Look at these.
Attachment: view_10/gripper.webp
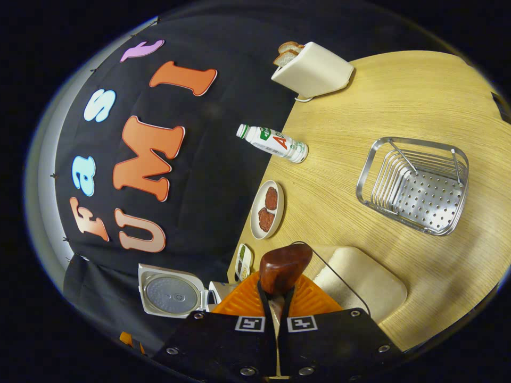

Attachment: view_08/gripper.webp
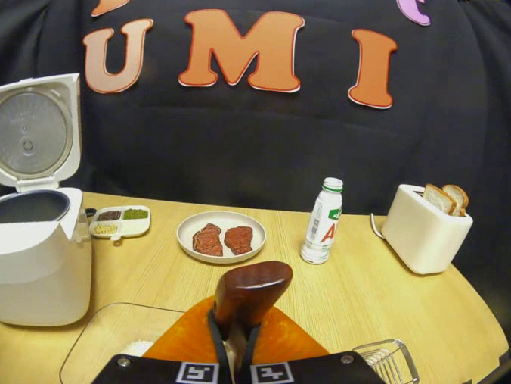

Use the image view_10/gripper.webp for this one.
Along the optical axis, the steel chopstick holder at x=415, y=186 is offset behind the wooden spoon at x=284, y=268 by 5.6 cm.
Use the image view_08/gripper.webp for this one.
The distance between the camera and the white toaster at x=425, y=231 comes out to 40.3 cm.
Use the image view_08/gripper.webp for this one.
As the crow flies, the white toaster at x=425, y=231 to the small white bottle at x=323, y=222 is 23.0 cm.
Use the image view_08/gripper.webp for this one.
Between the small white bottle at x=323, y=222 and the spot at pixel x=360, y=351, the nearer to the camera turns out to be the spot at pixel x=360, y=351.
